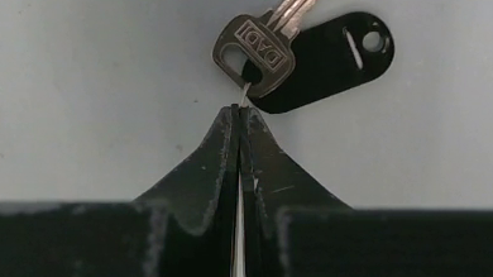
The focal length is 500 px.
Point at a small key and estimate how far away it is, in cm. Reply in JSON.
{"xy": [262, 37], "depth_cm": 15.5}
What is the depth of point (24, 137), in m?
0.17
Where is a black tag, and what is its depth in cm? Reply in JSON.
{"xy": [330, 68], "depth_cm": 15.6}
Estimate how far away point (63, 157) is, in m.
0.17
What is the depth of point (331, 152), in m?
0.16
